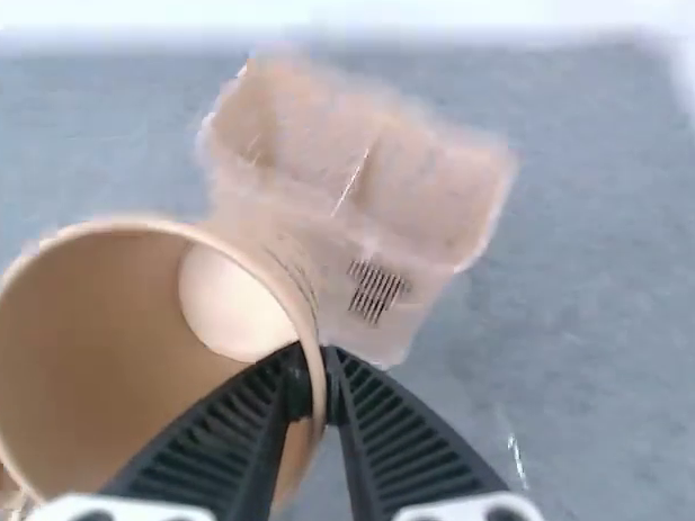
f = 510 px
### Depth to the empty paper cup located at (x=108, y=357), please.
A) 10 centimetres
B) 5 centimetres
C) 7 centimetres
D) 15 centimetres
D

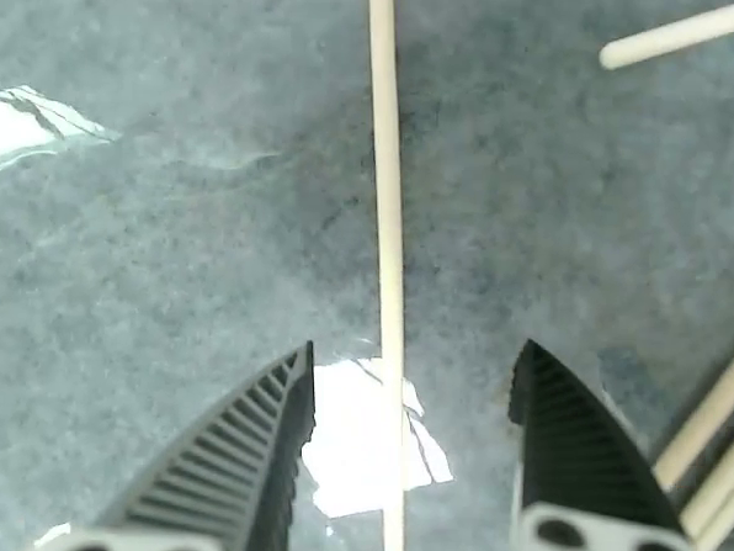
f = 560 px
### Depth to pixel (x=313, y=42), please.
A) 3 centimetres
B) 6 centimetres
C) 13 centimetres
C

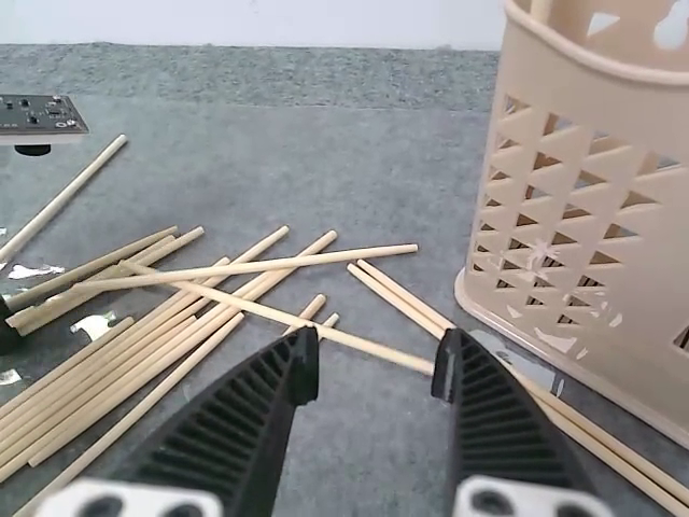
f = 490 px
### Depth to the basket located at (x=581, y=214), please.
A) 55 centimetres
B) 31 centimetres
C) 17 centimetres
C

